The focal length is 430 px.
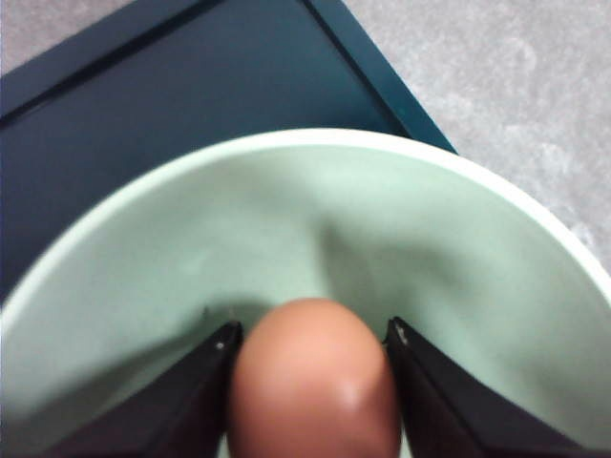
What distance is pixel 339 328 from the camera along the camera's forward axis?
104 mm

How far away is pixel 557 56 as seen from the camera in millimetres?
163

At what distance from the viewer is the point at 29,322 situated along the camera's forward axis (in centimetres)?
8.3

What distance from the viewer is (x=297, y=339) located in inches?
3.98

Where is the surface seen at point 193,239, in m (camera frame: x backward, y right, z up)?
(-0.105, -0.030, -0.003)

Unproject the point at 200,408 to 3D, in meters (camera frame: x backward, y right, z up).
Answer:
(-0.091, -0.025, -0.038)

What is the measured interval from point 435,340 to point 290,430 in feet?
0.18

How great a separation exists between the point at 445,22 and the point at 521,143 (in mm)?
53

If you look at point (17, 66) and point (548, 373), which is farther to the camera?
point (17, 66)

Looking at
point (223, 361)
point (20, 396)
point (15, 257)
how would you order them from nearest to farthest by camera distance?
point (20, 396) < point (223, 361) < point (15, 257)

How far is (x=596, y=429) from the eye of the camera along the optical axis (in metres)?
0.09

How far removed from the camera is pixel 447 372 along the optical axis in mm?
93

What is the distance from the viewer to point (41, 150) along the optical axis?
139 mm

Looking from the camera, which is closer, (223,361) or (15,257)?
(223,361)

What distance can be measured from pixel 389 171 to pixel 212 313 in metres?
0.07

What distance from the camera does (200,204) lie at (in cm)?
9.8

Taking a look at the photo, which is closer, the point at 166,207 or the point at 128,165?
the point at 166,207

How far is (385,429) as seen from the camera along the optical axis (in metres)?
0.10

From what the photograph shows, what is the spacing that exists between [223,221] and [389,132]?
7.2 centimetres

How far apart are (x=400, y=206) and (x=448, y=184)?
0.049 feet

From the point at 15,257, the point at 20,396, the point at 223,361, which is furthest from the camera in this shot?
the point at 15,257

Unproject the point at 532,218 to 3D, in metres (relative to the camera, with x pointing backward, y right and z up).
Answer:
(-0.092, 0.045, 0.002)

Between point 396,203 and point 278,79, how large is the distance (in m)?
0.07
